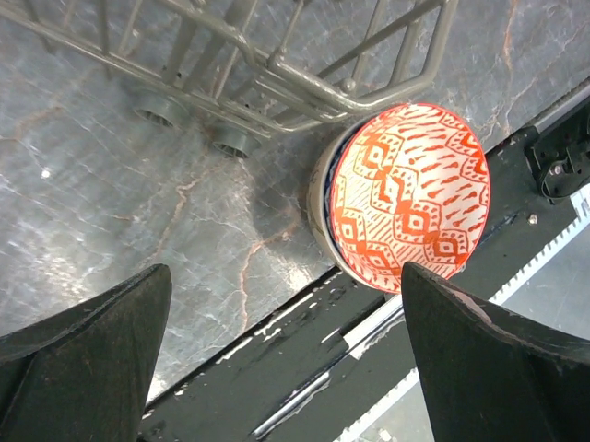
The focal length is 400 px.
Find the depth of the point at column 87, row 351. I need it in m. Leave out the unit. 0.086
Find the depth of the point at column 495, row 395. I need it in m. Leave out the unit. 0.081
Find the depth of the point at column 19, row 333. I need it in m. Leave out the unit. 0.085
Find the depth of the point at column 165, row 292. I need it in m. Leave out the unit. 0.142
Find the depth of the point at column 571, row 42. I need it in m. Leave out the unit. 0.413
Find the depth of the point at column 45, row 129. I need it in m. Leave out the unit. 0.237
